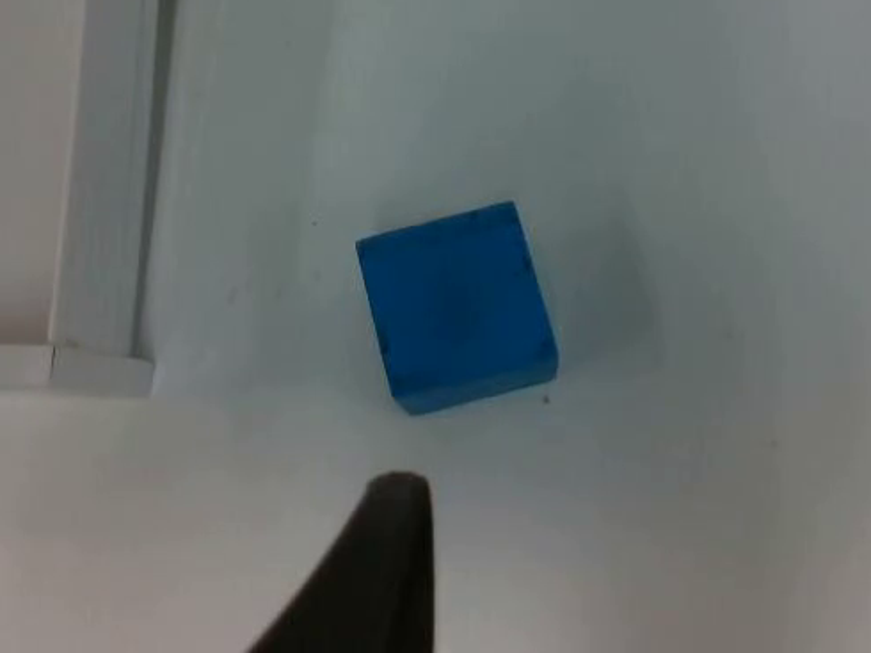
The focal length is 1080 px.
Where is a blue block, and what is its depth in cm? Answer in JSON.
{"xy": [457, 310], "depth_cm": 30.8}
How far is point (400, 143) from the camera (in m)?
0.376
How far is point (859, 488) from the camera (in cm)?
33.6
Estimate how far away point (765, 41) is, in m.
0.379
